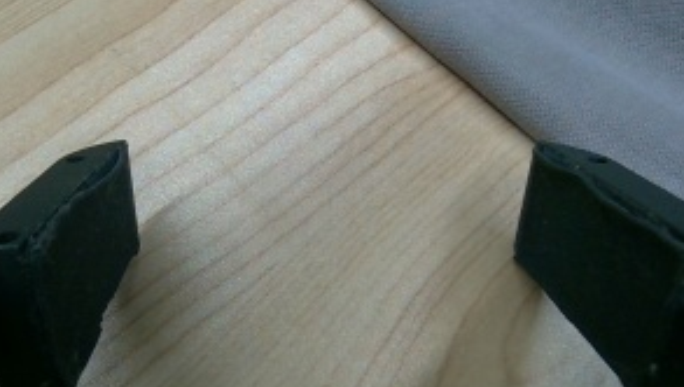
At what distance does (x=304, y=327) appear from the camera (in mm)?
99

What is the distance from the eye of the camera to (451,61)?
128 millimetres

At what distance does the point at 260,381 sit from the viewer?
0.095 meters

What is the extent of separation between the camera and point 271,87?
4.75 inches

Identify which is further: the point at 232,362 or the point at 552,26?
the point at 552,26

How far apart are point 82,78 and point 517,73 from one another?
0.348 ft

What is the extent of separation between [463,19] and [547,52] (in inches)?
0.88

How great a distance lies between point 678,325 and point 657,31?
0.099 m

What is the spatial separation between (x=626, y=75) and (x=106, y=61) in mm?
128

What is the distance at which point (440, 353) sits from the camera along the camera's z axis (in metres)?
0.100

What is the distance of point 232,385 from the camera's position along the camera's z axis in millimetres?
94

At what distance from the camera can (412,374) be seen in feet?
0.322

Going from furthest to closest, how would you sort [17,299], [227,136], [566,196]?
[227,136], [566,196], [17,299]

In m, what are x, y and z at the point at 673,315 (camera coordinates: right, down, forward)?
(0.042, 0.016, 0.069)

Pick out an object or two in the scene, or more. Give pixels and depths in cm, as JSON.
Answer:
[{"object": "grey cloth", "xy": [589, 12], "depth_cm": 13.8}]

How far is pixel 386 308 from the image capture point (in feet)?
0.337

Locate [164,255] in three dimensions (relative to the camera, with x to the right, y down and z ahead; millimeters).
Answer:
(-37, 13, 102)
